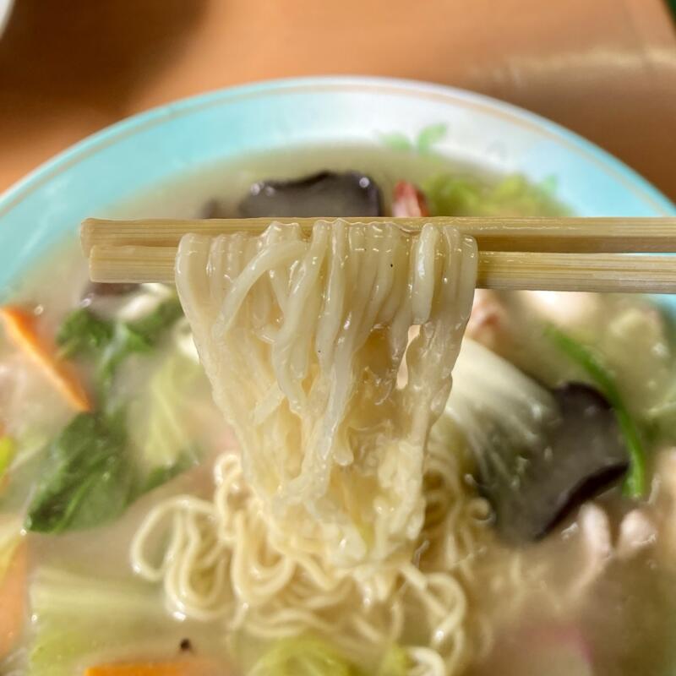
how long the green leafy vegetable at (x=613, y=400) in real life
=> ~0.053 meters.
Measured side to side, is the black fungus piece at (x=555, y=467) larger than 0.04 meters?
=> No.
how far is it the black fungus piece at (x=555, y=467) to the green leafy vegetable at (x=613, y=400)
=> ~0.028 meters.
